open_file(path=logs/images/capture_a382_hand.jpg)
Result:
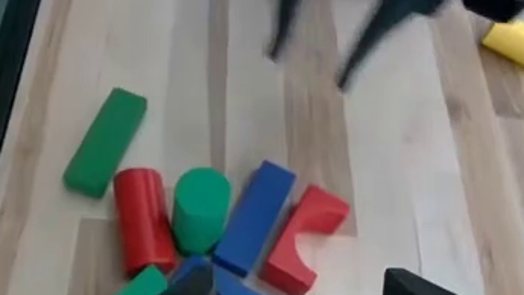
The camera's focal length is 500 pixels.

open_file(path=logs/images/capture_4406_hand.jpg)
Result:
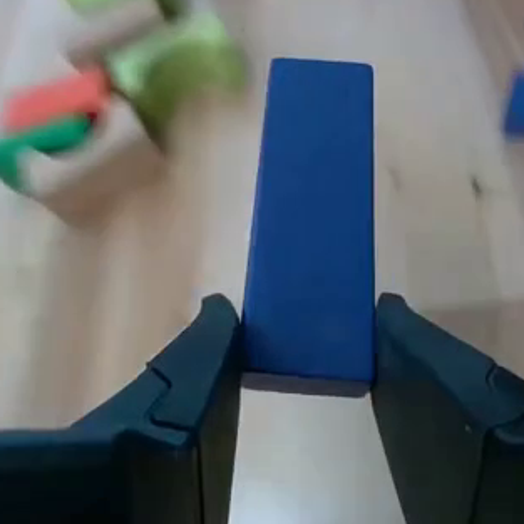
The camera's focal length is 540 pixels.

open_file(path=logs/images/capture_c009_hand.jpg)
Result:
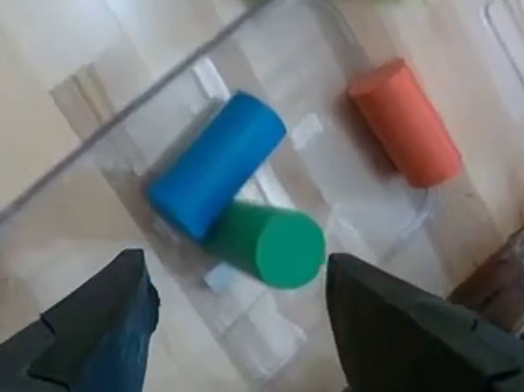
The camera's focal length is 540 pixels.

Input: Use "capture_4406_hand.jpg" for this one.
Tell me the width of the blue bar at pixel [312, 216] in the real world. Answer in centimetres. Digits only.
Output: 2.3
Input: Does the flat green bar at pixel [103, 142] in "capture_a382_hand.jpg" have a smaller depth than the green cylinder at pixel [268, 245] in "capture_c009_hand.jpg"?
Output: No.
